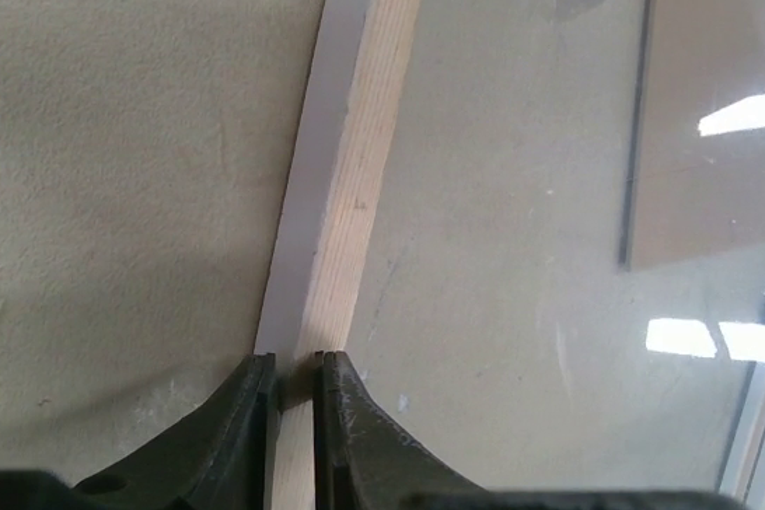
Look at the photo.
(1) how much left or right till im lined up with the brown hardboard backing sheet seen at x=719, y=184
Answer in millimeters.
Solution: Right 191 mm
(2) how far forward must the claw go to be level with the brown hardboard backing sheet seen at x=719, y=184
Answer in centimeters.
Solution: ~13.5 cm
